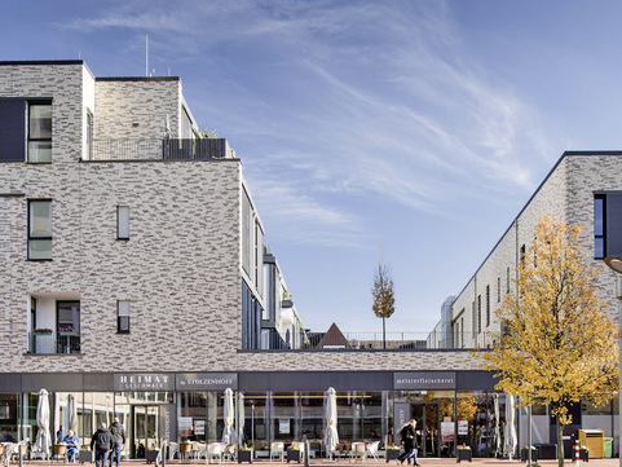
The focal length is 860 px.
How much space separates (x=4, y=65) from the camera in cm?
3722

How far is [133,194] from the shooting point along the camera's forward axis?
1458 inches

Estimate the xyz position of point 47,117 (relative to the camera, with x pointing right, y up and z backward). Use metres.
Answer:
(-11.27, 4.94, -37.41)

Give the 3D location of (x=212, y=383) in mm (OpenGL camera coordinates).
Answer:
(-4110, -6280, -35826)

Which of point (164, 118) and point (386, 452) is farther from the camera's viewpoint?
point (164, 118)

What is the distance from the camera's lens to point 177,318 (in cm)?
3639

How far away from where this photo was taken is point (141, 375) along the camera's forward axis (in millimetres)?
35928

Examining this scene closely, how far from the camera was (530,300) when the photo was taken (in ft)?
74.5

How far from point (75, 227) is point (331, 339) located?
59.6 feet

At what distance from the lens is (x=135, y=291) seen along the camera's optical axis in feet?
120

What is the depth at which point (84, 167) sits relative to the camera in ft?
121

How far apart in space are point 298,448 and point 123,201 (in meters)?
12.8

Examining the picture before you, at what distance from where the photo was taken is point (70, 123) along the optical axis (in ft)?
122

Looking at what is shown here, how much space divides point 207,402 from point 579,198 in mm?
17704

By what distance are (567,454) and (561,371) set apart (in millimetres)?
13595

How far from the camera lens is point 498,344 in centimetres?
2394

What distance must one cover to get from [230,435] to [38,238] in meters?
12.0

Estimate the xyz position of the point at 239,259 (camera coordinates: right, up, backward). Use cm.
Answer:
(-305, -112, -3706)

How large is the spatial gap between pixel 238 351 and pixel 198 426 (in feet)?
11.6
